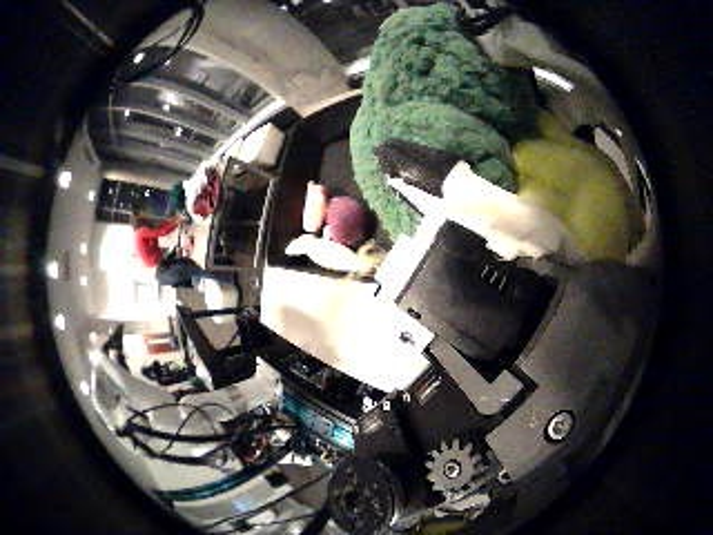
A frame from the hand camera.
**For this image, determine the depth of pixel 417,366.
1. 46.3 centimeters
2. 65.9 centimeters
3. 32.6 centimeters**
3

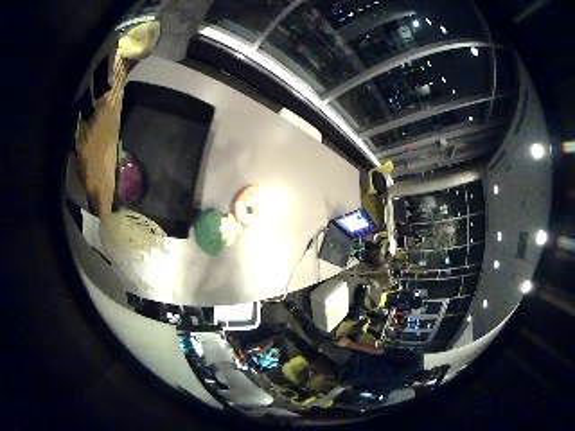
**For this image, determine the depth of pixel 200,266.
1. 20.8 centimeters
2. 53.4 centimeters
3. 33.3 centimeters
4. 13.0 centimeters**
3

